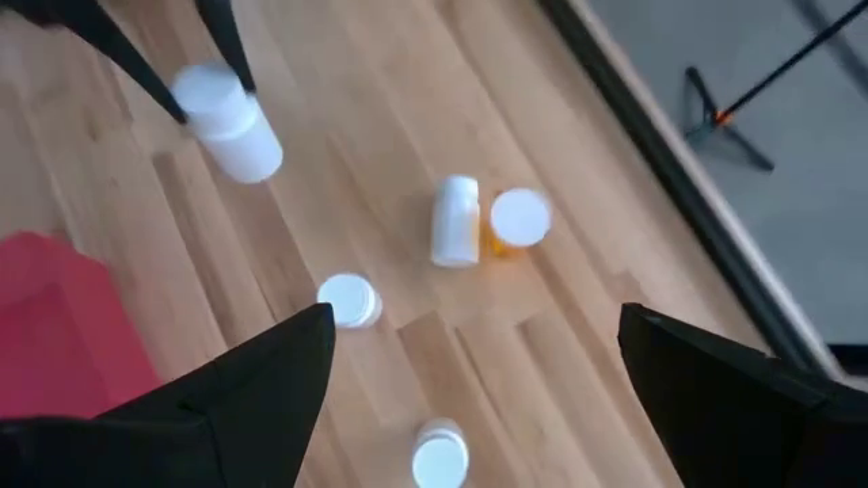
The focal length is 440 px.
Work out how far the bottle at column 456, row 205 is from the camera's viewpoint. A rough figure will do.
~36cm
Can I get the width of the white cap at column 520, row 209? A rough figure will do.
~4cm
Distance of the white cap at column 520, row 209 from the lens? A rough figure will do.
~33cm
